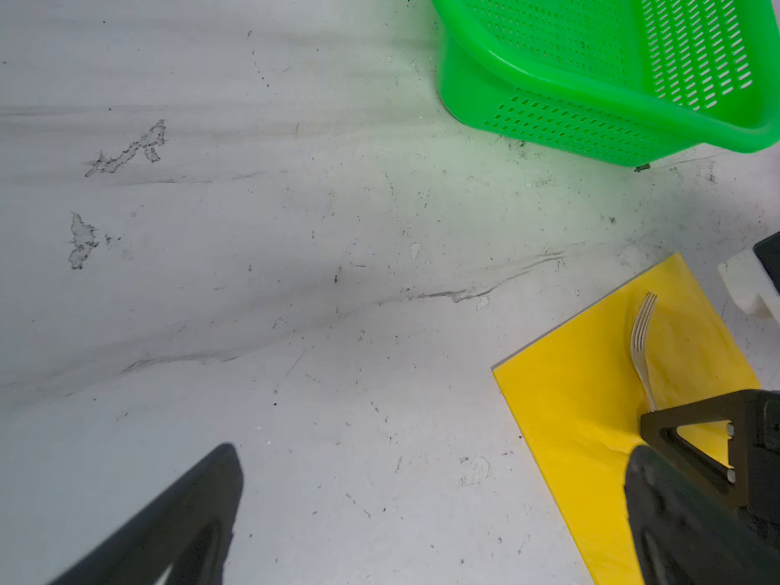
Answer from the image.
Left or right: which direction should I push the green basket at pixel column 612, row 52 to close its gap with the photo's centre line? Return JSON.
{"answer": "left"}

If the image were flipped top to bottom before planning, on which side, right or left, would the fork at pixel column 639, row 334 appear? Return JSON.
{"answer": "right"}

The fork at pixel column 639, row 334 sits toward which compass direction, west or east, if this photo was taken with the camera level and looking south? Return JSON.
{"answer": "west"}

